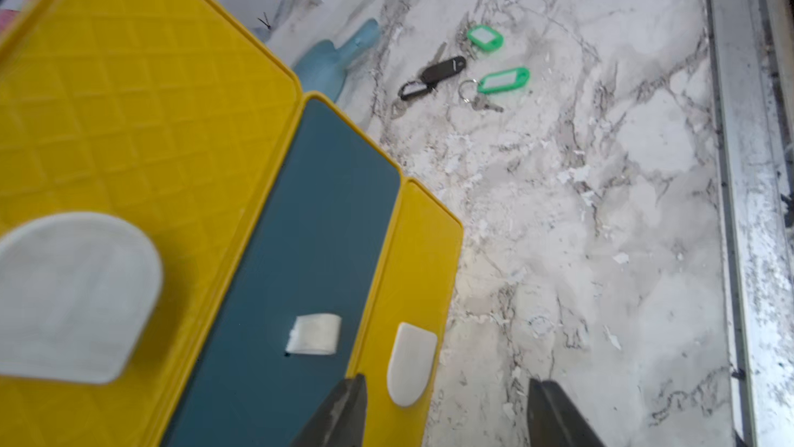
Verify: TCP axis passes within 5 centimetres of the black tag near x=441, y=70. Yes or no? yes
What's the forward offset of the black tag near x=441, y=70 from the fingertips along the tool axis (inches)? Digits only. 11.8
